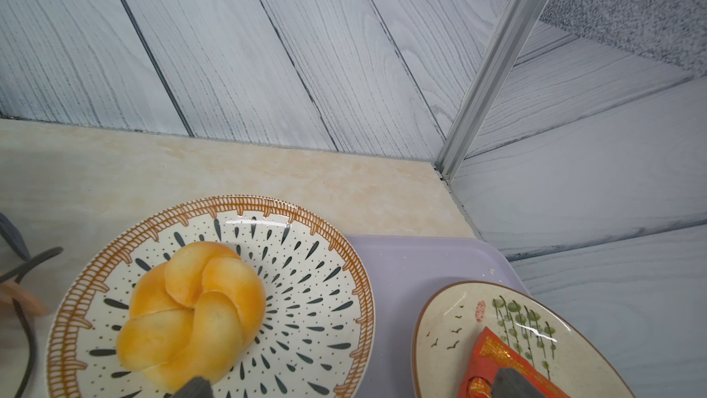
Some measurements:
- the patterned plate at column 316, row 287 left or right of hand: Left.
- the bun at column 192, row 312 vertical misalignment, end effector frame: Down by 3.4cm.
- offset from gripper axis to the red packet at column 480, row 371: Right by 10.3cm; down by 8.6cm.
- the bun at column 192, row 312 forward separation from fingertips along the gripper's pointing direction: 6.8cm.
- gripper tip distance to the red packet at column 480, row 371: 15.2cm.
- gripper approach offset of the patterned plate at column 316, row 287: 12.2cm.
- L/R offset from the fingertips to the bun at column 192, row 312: Left by 9.6cm.
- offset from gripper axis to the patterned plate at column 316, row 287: Left by 2.1cm; down by 5.6cm.
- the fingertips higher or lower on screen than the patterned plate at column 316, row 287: Lower.
